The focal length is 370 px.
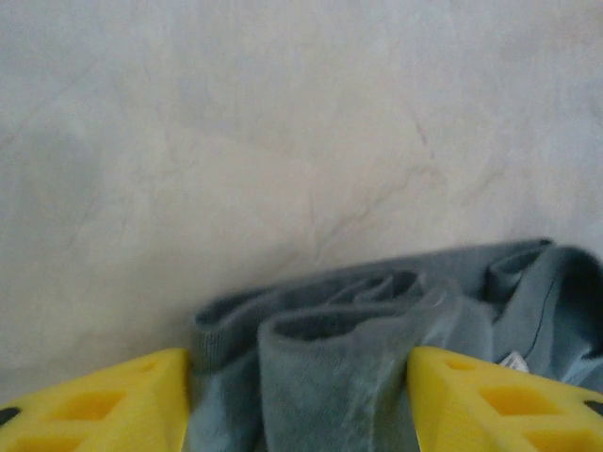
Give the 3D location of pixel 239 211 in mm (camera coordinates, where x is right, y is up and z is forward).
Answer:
(-16, 4, 105)

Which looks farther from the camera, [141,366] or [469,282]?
[469,282]

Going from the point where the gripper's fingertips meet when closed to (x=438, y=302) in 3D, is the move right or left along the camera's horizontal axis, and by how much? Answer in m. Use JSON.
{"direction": "right", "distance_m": 0.040}

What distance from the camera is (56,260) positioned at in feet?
0.263

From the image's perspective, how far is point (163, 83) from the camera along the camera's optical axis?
0.293ft

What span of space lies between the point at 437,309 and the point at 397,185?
0.055 meters

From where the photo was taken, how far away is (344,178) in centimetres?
12.6

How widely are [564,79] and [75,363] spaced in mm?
277

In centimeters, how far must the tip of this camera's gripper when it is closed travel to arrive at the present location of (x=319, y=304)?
2.6

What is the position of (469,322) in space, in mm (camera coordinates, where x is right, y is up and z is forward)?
(59, -32, 125)

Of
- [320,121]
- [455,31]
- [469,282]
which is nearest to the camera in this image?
[320,121]

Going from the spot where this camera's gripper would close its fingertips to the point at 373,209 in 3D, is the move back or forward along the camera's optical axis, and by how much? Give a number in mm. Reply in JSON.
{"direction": "forward", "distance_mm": 43}

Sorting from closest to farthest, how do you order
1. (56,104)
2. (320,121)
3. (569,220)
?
(56,104) → (320,121) → (569,220)

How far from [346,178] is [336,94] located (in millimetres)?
28

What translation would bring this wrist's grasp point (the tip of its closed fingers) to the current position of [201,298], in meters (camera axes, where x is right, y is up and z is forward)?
(-0.027, 0.016, 0.008)

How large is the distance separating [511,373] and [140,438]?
0.236 ft

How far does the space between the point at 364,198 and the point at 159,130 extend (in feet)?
0.238

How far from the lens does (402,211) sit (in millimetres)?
145

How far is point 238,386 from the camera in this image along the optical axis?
8.9cm

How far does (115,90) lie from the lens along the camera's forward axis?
83 mm

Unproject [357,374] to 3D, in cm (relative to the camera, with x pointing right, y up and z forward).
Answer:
(1.3, -3.0, 7.6)

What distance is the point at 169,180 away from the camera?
9.2 centimetres

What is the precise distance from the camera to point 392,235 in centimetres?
14.3

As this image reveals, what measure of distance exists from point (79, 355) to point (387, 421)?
2.85 inches

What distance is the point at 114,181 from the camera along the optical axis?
8.5 centimetres

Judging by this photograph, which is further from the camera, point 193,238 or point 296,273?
point 296,273

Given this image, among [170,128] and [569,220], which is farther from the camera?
[569,220]
